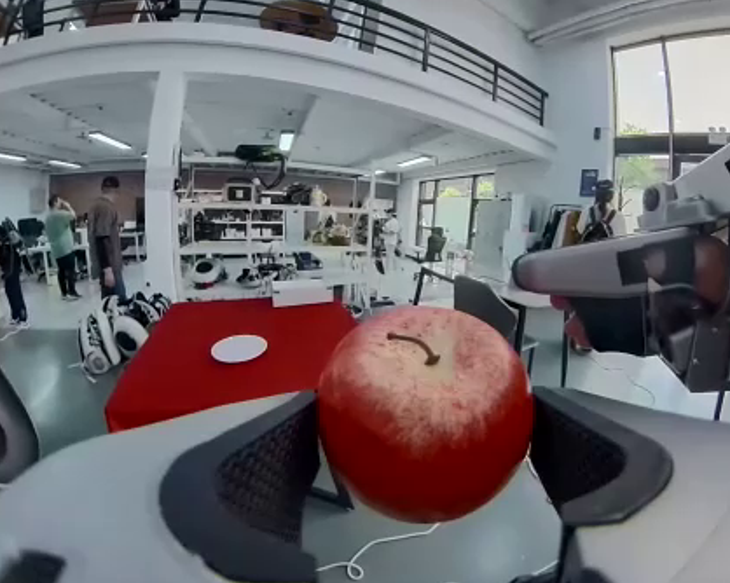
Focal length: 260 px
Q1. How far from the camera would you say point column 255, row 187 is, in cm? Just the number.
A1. 259.5

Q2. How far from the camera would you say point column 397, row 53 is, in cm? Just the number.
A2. 242.4

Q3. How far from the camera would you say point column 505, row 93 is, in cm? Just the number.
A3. 309.6

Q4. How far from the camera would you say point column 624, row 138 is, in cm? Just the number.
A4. 248.2

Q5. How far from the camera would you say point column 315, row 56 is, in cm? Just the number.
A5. 200.2

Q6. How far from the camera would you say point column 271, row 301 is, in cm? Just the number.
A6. 115.1

